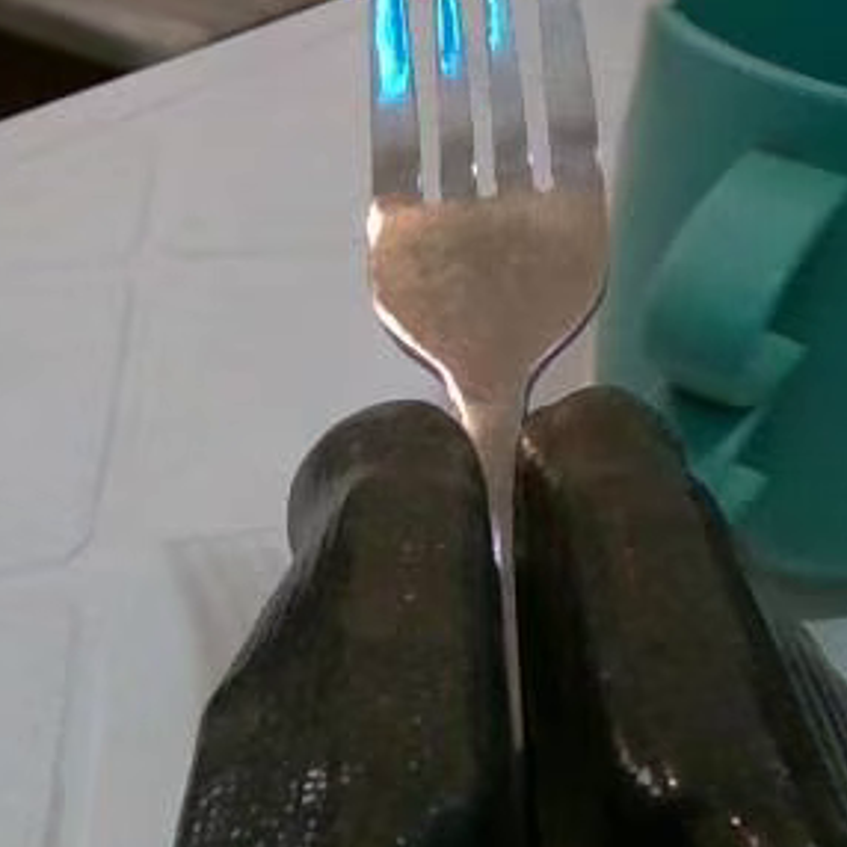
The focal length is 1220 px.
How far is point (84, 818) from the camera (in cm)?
16.4
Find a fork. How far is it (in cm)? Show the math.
Location: (487, 259)
Opposite edges: (371, 290), (602, 290)
Size in the image = 602 - 371 = 231 px
Real size ~ 2.2 cm
Distance from the camera = focal length * real size / size in the image = 1220 * 2.2 / 231 = 11.6 cm
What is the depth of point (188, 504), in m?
0.220
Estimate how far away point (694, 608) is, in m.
0.067
